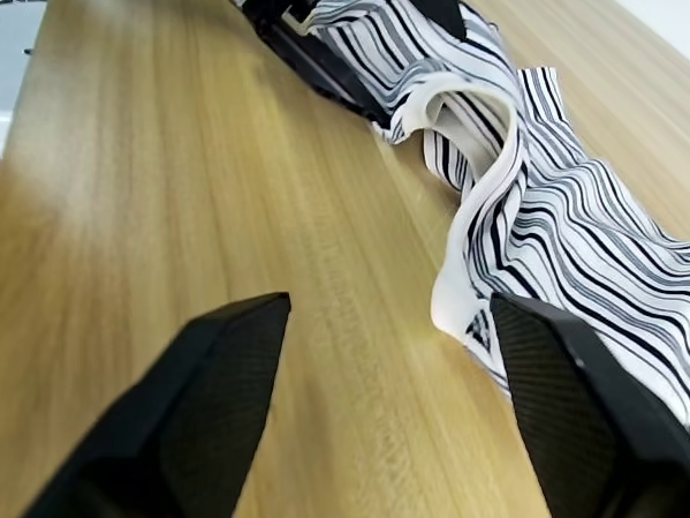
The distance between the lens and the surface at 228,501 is 0.07 meters.
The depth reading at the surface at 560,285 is 0.19 meters.
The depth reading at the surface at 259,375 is 0.08 meters.
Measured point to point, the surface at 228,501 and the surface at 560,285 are 0.19 meters apart.
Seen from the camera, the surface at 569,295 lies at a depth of 0.19 meters.
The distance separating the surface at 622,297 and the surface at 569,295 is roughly 0.04 meters.
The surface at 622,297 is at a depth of 0.19 meters.
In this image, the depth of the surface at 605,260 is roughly 0.21 meters.
